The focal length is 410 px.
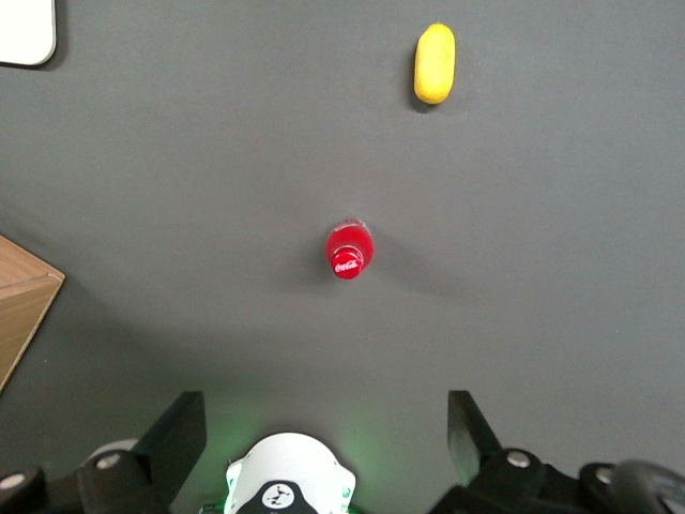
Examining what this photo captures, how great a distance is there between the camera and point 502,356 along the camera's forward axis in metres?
0.584

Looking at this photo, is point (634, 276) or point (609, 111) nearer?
point (609, 111)

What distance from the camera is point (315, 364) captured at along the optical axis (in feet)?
1.924

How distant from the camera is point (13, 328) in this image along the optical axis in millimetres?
509

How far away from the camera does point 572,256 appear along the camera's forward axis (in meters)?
0.556

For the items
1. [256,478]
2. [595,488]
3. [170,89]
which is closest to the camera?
[595,488]

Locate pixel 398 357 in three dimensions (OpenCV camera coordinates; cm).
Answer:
(7.2, 14.1, 58.4)

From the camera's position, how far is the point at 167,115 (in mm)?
521

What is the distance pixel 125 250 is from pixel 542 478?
581 millimetres

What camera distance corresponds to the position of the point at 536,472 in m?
0.091

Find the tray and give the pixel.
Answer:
(25, 27)

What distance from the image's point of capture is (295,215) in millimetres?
545

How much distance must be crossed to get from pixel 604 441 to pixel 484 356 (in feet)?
0.770

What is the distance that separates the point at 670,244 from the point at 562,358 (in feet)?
0.688

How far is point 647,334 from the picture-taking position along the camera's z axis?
57.8cm

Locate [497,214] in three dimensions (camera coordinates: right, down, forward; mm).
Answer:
(198, -57, 545)

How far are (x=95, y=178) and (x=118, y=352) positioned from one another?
0.802ft
